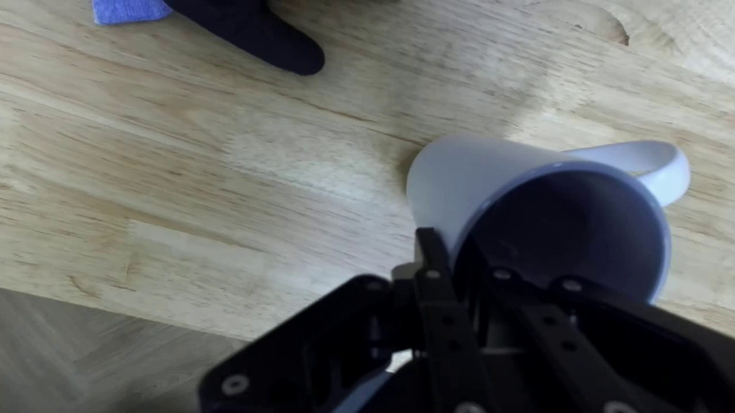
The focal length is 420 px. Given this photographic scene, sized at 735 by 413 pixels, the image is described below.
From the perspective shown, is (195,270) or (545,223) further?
(195,270)

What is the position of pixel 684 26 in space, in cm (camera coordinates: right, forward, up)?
(20.7, 27.8, 12.1)

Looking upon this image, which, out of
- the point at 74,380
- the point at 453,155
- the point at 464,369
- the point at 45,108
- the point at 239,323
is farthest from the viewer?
the point at 74,380

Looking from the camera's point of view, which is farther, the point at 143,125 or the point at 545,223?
the point at 143,125

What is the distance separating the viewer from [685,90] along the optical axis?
0.289 meters

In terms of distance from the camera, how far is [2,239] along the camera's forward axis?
27.5 centimetres

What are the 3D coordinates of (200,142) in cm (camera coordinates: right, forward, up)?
(-10.8, 26.9, 4.2)

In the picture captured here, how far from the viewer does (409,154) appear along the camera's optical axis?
28.3cm

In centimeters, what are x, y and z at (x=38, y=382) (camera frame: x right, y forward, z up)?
(-86.3, 109.7, -45.4)

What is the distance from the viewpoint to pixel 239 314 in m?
0.303

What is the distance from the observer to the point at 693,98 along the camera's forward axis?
29.1 centimetres

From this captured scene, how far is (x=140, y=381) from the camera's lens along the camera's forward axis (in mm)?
1123

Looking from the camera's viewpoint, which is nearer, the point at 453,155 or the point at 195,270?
the point at 453,155

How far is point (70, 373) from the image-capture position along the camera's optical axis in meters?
1.096

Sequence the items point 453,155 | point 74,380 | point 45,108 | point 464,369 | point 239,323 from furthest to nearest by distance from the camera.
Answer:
point 74,380
point 239,323
point 45,108
point 453,155
point 464,369

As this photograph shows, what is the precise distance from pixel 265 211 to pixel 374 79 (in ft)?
0.372

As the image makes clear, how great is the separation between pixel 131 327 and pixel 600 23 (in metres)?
1.184

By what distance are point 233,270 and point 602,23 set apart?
0.295m

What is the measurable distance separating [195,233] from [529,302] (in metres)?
0.237

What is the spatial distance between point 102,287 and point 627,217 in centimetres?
31.4

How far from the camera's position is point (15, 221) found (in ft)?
0.893

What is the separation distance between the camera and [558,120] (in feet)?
0.939

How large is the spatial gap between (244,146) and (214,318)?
0.126 m
